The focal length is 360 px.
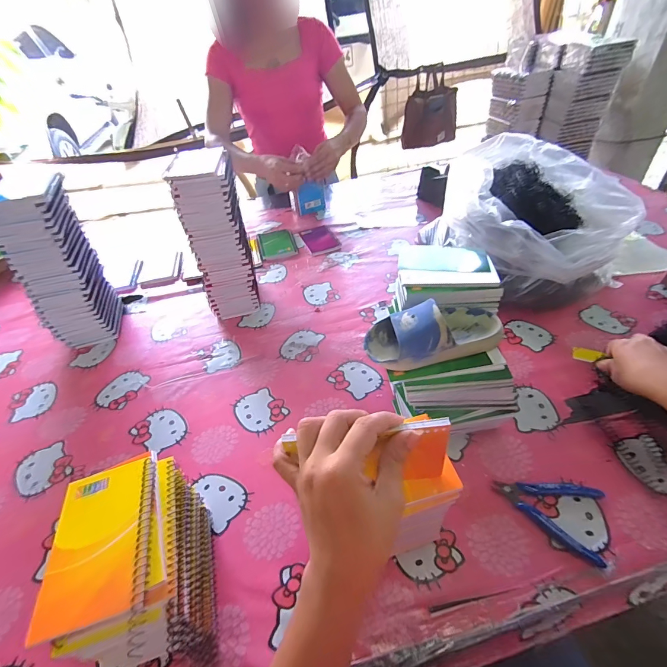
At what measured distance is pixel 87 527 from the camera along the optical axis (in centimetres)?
32.1

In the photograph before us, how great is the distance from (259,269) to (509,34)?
1.944 m

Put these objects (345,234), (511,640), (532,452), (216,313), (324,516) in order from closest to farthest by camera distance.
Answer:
1. (324,516)
2. (511,640)
3. (532,452)
4. (216,313)
5. (345,234)

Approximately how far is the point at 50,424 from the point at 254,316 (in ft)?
1.266

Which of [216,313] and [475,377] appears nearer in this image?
[475,377]

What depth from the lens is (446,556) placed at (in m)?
0.402

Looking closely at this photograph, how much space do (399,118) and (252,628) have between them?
199.8cm

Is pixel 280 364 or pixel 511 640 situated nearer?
pixel 511 640

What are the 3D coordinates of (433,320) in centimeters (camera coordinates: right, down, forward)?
(12.0, -1.6, 43.1)

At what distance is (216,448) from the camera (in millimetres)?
528

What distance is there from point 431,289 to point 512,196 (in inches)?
12.17

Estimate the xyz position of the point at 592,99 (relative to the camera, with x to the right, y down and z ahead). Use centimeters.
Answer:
(69.7, -62.8, 97.3)

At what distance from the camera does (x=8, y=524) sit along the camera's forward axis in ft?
1.561

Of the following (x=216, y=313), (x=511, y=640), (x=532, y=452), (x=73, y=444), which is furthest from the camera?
(x=216, y=313)

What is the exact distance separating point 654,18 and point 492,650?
245.2 cm

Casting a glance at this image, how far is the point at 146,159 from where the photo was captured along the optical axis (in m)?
1.664

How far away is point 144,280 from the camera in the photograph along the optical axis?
0.890 meters

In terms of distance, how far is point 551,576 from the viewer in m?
0.380

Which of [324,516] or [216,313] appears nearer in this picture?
[324,516]

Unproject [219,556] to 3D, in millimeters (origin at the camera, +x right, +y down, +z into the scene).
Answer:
(-134, 262, 421)

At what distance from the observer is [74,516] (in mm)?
328

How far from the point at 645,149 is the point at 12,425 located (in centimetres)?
286.5

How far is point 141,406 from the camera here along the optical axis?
60.3 cm
